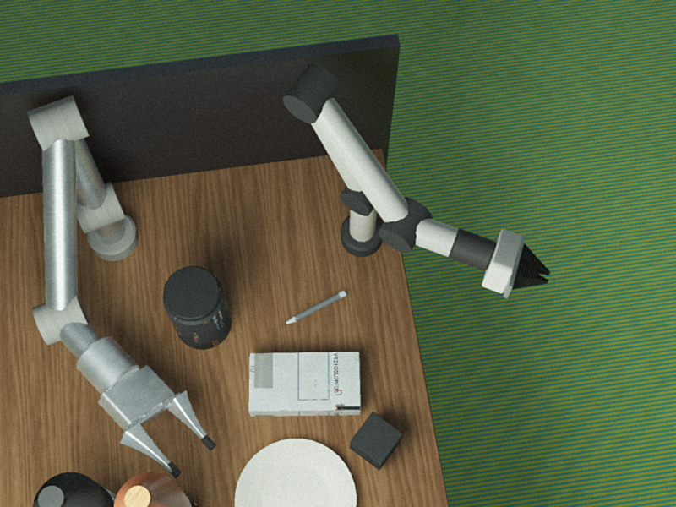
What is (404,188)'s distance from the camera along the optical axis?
234.5cm

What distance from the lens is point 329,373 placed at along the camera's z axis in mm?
1502

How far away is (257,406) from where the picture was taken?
4.861 feet

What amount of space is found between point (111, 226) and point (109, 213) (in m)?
0.048

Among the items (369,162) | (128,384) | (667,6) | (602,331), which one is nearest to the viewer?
(369,162)

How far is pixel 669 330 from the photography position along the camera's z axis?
221.8 centimetres

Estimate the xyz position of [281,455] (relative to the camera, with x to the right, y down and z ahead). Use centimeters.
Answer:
(-8.5, 30.5, 148.3)

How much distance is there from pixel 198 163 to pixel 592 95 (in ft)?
3.954

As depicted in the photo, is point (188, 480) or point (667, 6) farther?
point (667, 6)

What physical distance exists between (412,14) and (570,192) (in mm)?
619

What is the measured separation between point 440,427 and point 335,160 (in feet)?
3.091

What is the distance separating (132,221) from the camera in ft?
5.245

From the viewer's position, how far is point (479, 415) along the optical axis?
2.145 m

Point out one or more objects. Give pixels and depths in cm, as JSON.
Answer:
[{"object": "pen", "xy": [317, 307], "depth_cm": 157.1}, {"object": "jar", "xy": [197, 308], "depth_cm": 141.8}]

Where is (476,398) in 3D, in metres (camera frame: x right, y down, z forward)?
(0.303, 0.318, 2.159)

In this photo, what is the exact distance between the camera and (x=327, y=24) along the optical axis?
98.93 inches

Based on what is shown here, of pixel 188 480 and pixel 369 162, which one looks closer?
pixel 369 162

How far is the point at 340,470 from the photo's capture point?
4.834ft
